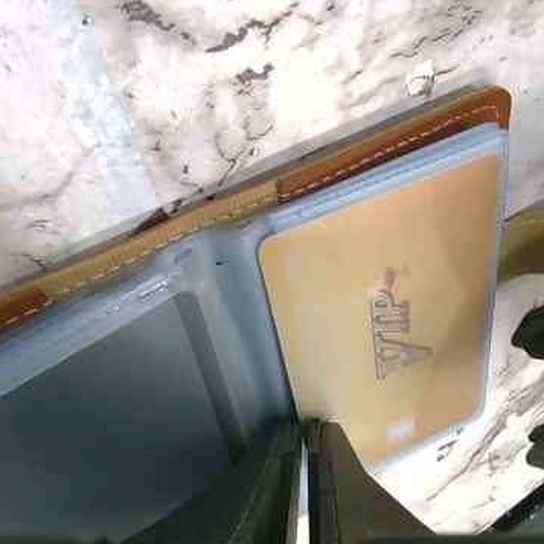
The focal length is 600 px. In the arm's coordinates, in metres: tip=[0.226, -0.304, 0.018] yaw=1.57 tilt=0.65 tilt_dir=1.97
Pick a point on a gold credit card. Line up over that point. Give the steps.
Gold credit card: pixel (378, 287)
Going straight down, the gripper lands at: (304, 435)
Error right in the image ≈ 0.016 m
Error up in the image ≈ 0.040 m
Image right, in the arm's axes = (cos(yaw), sin(yaw)) = (cos(1.57), sin(1.57)) = (0.001, 1.000)
Image up, in the arm's axes = (-sin(yaw), cos(yaw)) = (-1.000, 0.001)
Move = error right * image right + error up * image up = 0.016 * (0.001, 1.000) + 0.040 * (-1.000, 0.001) = (-0.040, 0.016) m
Goal = tip + move = (0.226, -0.304) + (-0.040, 0.016) = (0.186, -0.288) m
Length of the move = sqrt((-0.040)^2 + 0.016^2) = 0.043 m
Lined up to begin with (within 0.02 m)? 0.043 >= 0.02, so no
